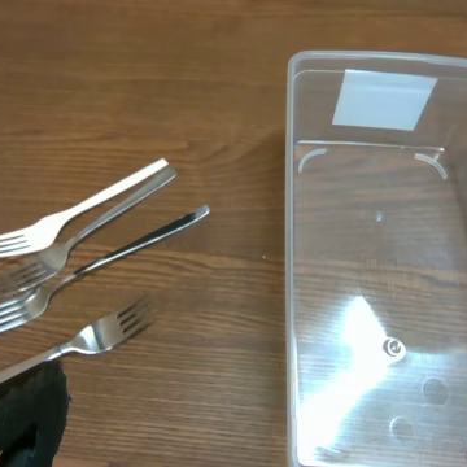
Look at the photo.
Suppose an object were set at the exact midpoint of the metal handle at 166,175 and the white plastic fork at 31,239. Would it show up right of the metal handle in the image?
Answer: no
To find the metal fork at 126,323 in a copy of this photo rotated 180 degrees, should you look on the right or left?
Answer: right
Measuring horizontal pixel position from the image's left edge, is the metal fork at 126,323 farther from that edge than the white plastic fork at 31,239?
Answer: yes
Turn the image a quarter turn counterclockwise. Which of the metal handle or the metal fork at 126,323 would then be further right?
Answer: the metal fork
